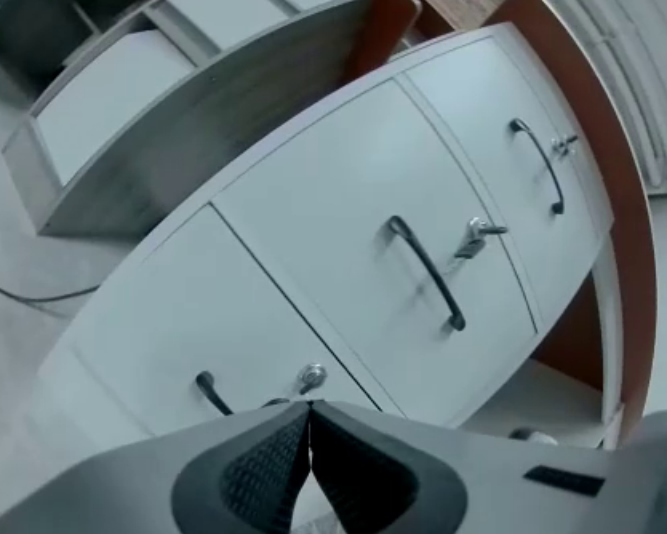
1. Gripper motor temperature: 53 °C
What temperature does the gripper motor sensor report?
The gripper motor sensor reports 53 °C.
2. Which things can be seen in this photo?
There is a white drawer cabinet with handles, locks and keys, reddish-brown panels, other grey and white furniture, a dark cable on the floor, and a gripper.
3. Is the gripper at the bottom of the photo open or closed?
The gripper looks closed, with its fingertips touching.
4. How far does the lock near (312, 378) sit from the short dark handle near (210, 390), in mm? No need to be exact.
80
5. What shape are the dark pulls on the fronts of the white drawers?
They are slim, curved bars, like shallow arches.
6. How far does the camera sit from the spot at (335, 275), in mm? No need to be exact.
183
